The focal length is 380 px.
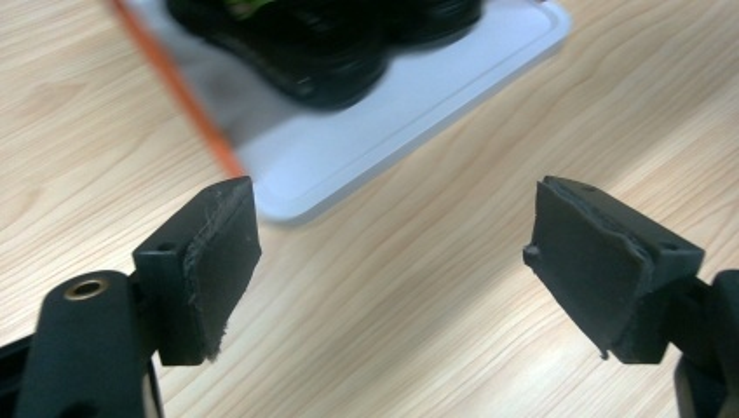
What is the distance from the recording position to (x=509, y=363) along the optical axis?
17.1cm

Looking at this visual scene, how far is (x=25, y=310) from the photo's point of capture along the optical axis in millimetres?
180

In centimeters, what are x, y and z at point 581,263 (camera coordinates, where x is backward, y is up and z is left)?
(-8.5, -1.3, -4.9)

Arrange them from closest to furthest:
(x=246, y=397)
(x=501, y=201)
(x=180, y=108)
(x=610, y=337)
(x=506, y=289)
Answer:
1. (x=610, y=337)
2. (x=246, y=397)
3. (x=506, y=289)
4. (x=501, y=201)
5. (x=180, y=108)

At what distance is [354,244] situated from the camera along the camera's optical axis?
196 millimetres

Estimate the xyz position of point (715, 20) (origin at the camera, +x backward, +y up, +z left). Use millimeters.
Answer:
(-272, 136, -251)

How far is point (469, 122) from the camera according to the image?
0.23 metres

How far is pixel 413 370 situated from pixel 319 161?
0.382ft

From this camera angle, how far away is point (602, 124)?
230mm

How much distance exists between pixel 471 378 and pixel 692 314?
4.64 inches

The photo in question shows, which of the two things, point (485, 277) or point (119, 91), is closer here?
point (485, 277)

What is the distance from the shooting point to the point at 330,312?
18.1cm

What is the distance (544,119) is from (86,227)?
26.9cm

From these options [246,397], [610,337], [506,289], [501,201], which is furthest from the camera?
[501,201]

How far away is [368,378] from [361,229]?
0.238 ft

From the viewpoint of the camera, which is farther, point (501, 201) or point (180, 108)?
point (180, 108)

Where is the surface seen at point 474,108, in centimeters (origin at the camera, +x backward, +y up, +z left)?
(-23.5, 6.2, -6.7)

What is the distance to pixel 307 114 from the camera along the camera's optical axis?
0.729 feet

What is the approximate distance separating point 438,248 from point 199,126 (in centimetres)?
13.5

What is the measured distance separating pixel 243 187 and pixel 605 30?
0.951ft

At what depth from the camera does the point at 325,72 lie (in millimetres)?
207

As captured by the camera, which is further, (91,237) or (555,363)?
(91,237)

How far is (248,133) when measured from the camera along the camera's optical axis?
21.5 centimetres
